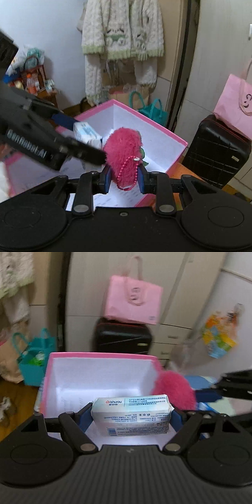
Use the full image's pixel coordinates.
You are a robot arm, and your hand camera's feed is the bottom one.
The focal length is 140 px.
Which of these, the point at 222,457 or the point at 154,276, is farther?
the point at 154,276

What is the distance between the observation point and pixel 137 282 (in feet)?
2.300

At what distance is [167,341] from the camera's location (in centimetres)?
121.3

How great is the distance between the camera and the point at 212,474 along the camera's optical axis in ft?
0.129

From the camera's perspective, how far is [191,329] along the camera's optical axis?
1147 millimetres

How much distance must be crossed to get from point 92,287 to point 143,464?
900 millimetres

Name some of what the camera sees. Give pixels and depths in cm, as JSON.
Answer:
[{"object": "tissue pack", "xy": [130, 414], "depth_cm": 12.7}]

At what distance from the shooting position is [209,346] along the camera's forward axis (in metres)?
0.851

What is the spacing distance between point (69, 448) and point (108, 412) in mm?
69

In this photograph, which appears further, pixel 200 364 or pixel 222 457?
pixel 200 364

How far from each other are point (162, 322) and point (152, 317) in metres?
0.264

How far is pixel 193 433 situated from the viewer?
72mm

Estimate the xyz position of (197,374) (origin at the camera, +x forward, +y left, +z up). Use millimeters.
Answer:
(1129, -607, 21)

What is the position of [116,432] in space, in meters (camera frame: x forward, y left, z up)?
(0.141, 0.010, -0.055)

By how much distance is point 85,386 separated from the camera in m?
0.308

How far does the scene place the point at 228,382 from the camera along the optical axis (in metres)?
0.153

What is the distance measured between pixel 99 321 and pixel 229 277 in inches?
41.18

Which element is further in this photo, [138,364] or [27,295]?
[27,295]
